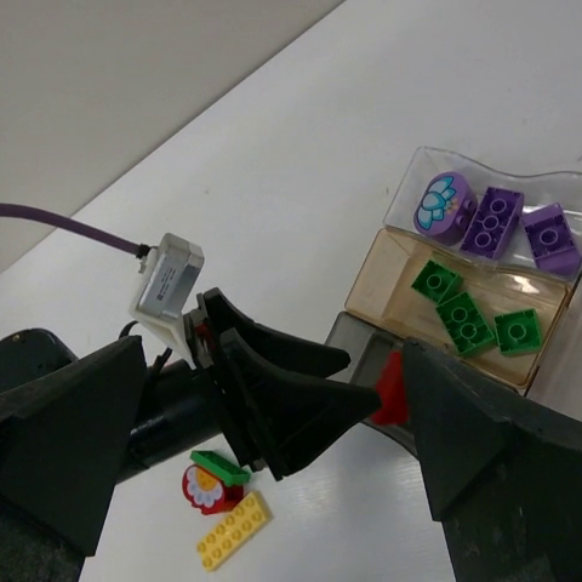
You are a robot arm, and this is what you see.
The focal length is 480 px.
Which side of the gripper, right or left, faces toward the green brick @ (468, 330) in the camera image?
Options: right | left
right
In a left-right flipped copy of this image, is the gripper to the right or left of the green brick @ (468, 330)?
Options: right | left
right
